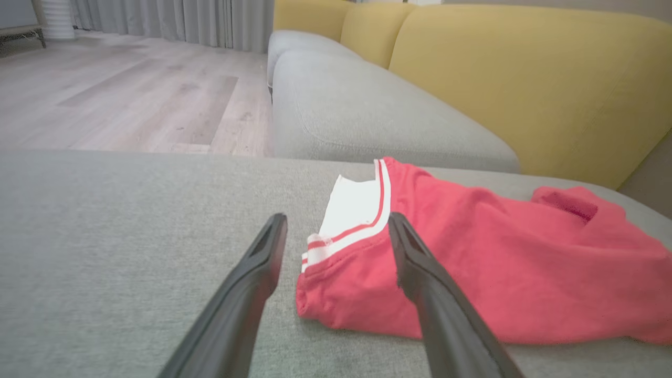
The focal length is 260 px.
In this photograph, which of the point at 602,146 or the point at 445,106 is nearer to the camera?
the point at 602,146

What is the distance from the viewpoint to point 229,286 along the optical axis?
0.234 ft

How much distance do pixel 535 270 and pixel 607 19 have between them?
0.739 meters

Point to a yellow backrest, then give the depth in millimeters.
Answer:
[524, 79], 660 millimeters

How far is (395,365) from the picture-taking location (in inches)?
5.19

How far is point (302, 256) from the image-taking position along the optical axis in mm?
176

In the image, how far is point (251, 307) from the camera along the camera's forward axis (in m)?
0.070

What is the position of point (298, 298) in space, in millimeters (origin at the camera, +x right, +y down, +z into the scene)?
(-20, 55, 142)

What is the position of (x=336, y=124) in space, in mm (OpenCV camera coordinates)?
(1, -152, 513)

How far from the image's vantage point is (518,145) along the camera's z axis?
67.1 centimetres

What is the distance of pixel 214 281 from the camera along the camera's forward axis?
0.503ft

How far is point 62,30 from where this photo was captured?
1912 millimetres

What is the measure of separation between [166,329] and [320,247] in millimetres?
93

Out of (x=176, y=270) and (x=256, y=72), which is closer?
(x=176, y=270)

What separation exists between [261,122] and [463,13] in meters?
0.988

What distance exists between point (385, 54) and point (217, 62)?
1.568 meters

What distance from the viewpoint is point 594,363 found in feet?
0.494
